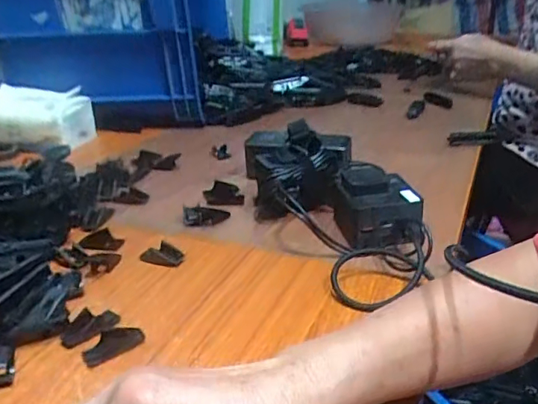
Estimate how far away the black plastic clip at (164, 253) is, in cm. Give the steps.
Opposite edges: (142, 252), (184, 260)
True span ≈ 4.0 cm
Apparent span = √((184 − 142)² + (260 − 252)²) = 43 px
Focal length ≈ 500 px
Depth = focal length × true span / apparent span = 500 × 4.0 / 43 = 46.5 cm
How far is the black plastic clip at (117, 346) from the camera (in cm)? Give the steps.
Opposite edges: (82, 358), (142, 330)
True span ≈ 4.8 cm
Apparent span = √((142 − 82)² + (358 − 330)²) = 66 px
Depth = focal length × true span / apparent span = 500 × 4.8 / 66 = 36.4 cm
